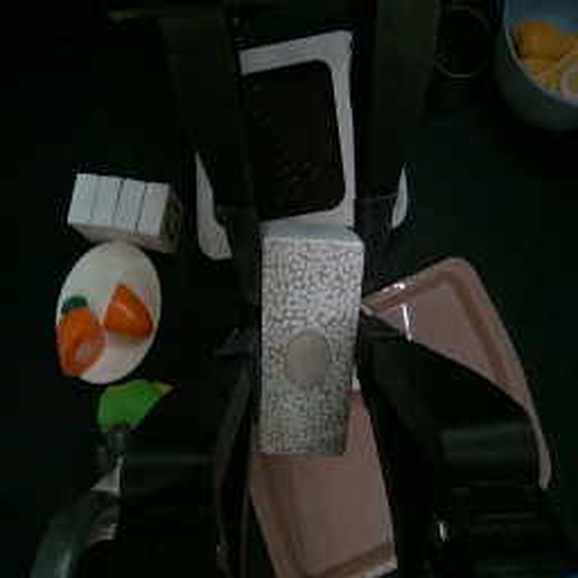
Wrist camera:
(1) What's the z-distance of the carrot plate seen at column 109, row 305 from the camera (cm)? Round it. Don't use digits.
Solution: thirty-three centimetres
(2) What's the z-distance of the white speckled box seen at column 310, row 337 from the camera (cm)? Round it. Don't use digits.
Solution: thirteen centimetres
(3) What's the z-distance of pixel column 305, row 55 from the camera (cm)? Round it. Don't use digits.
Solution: thirty-seven centimetres
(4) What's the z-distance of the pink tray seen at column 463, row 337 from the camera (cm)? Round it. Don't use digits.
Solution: thirty-two centimetres
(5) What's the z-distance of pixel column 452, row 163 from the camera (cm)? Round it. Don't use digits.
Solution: thirty-six centimetres
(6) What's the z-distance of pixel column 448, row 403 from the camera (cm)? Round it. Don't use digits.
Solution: eight centimetres
